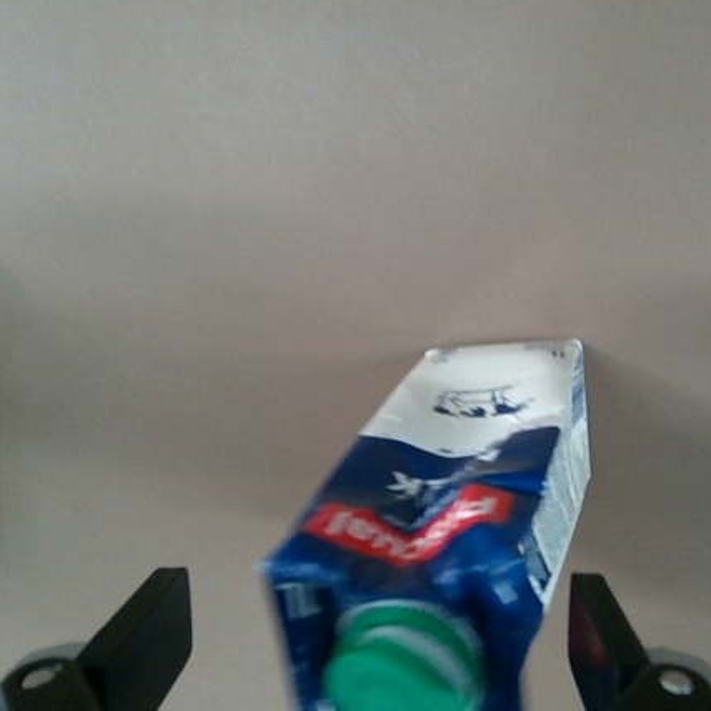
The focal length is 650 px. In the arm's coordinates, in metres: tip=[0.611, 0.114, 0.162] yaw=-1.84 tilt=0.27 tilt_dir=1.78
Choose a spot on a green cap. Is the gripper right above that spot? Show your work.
Green cap: at (400, 686)
Spot straight below the gripper: (386, 588)
Gap right in the image ≈ 0.016 m
Gap up in the image ≈ 0.006 m (measured in the arm's xy plane; from this camera angle, the point appears below the landing spot)
Image right, in the arm's axes = (cos(yaw), sin(yaw)) = (cos(-1.84), sin(-1.84)) = (-0.266, -0.964)
Image up, in the arm's axes = (-sin(yaw), cos(yaw)) = (0.964, -0.266)
Move = gap right × image right + gap up × image up = 0.016 × (-0.266, -0.964) + 0.006 × (0.964, -0.266) = (0.002, -0.017) m
Target = tip + move = (0.611, 0.114) + (0.002, -0.017) = (0.613, 0.097) m
Length of the move = √(0.002² + (-0.017)²) = 0.017 m
Lined up (within 0.02 m)? 0.017 < 0.02, so yes
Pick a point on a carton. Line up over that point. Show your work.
Carton: at (458, 483)
Spot straight below the gripper: (386, 588)
Gap right in the image ≈ 0.015 m
Gap up in the image ≈ 0.022 m
Image right, in the arm's axes = (cos(yaw), sin(yaw)) = (cos(-1.84), sin(-1.84)) = (-0.266, -0.964)
Image up, in the arm's axes = (-sin(yaw), cos(yaw)) = (0.964, -0.266)
Move = gap right × image right + gap up × image up = 0.015 × (-0.266, -0.964) + 0.022 × (0.964, -0.266) = (0.017, -0.020) m
Target = tip + move = (0.611, 0.114) + (0.017, -0.020) = (0.628, 0.094) m
Length of the move = √(0.017² + (-0.020)²) = 0.026 m
Lined up already (within 0.02 m)? 0.026 ≥ 0.02, so no
